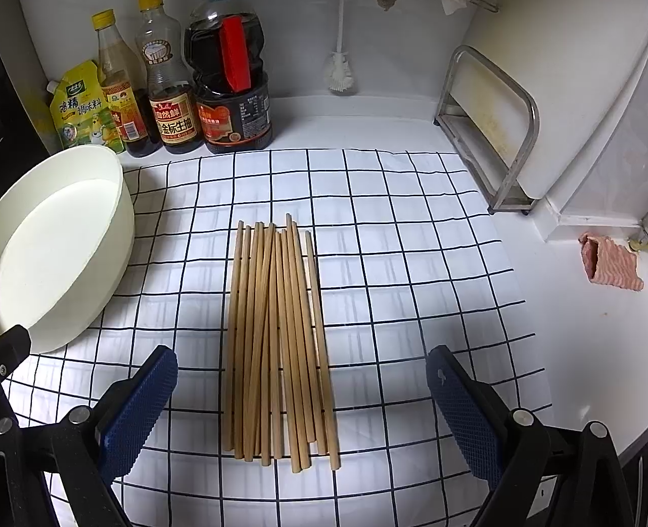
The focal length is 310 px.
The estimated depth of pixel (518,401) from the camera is 23.8 centimeters.
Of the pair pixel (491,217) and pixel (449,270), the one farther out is pixel (491,217).
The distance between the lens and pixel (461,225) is 34.6 centimeters.
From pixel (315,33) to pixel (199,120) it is 21.0 centimeters.
